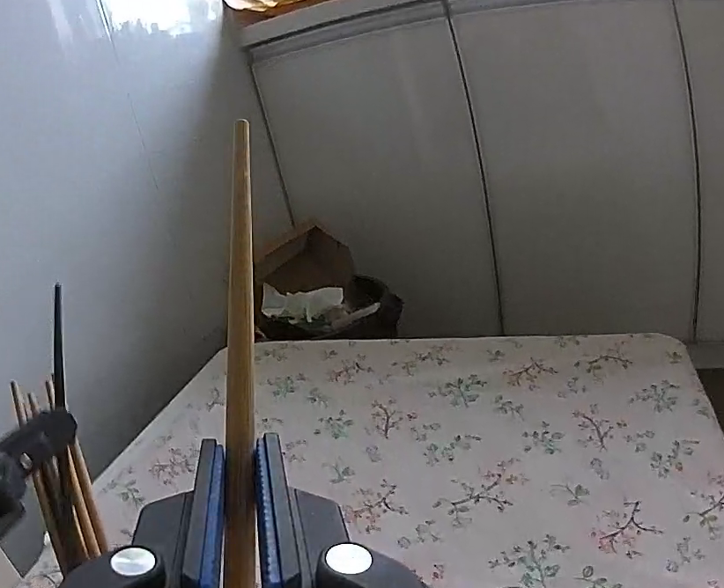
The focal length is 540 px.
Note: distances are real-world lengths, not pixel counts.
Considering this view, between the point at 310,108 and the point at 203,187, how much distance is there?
0.282 meters

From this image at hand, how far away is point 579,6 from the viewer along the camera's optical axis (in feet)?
2.487

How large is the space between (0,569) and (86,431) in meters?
0.262

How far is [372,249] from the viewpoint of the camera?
1073mm

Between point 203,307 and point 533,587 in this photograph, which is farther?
point 203,307

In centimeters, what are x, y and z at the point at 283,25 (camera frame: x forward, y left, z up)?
(92.1, 12.5, 50.4)

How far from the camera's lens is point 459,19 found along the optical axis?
836 millimetres

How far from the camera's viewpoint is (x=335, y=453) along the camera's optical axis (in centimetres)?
48.4

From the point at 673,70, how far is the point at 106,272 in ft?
3.076

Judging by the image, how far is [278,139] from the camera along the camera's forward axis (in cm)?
104.5

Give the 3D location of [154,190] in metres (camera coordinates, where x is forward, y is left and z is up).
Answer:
(0.741, 0.297, 0.155)

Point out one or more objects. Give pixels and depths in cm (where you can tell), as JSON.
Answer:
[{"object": "bamboo chopstick", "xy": [240, 305]}, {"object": "floral-cloth table", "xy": [515, 446], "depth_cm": 44.7}]

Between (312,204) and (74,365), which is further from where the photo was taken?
(312,204)

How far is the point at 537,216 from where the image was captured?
0.935 m

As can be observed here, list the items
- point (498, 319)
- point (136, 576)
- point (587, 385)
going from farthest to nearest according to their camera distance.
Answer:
point (498, 319)
point (587, 385)
point (136, 576)

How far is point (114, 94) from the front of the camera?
665mm

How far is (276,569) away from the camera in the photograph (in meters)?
0.073

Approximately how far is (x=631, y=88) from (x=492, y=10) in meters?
0.262
